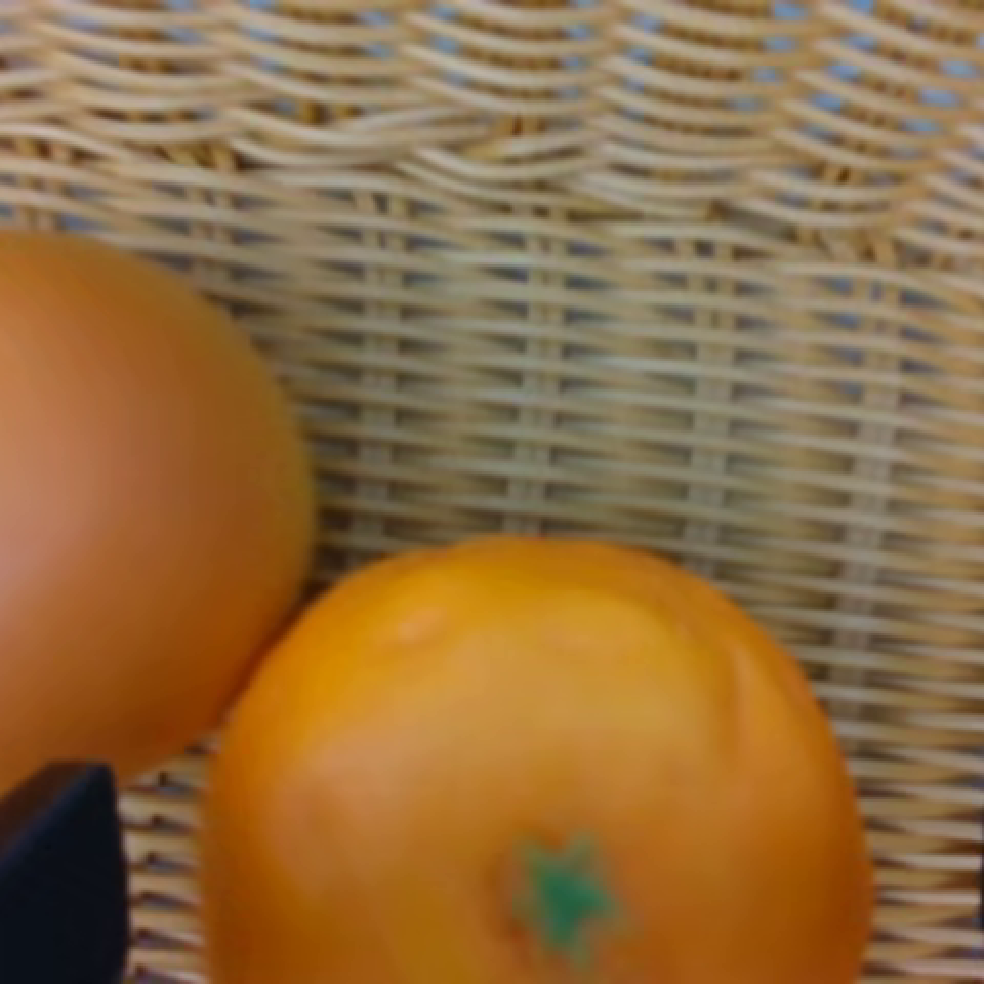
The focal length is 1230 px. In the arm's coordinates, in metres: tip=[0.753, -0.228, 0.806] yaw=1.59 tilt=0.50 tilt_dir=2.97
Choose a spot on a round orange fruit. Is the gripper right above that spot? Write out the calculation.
Round orange fruit: at (519, 759)
Spot straight below the gripper: (547, 804)
Error right in the picture: about -0.002 m
Error up in the picture: about 0.004 m
Picture right, in the arm's axes = (cos(yaw), sin(yaw)) = (cos(1.59), sin(1.59)) = (-0.019, 1.000)
Picture up, in the arm's axes = (-sin(yaw), cos(yaw)) = (-1.000, -0.019)
Move = error right * picture right + error up * picture up = -0.002 * (-0.019, 1.000) + 0.004 * (-1.000, -0.019) = (-0.004, -0.002) m
Goal = tip + move = (0.753, -0.228) + (-0.004, -0.002) = (0.749, -0.230) m
Distance to move = sqrt((-0.004)^2 + (-0.002)^2) = 0.004 m
Lined up (within 0.02 m)? 0.004 < 0.02, so yes
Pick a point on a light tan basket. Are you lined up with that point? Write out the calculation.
Light tan basket: at (769, 292)
Spot straight below the gripper: (547, 804)
Error right in the picture: about 0.042 m
Error up in the picture: about 0.069 m
Picture right, in the arm's axes = (cos(yaw), sin(yaw)) = (cos(1.59), sin(1.59)) = (-0.019, 1.000)
Picture up, in the arm's axes = (-sin(yaw), cos(yaw)) = (-1.000, -0.019)
Move = error right * picture right + error up * picture up = 0.042 * (-0.019, 1.000) + 0.069 * (-1.000, -0.019) = (-0.070, 0.041) m
Goal = tip + move = (0.753, -0.228) + (-0.070, 0.041) = (0.683, -0.187) m
Distance to move = sqrt((-0.070)^2 + 0.041^2) = 0.081 m
Lined up (within 0.02 m)? 0.081 >= 0.02, so no
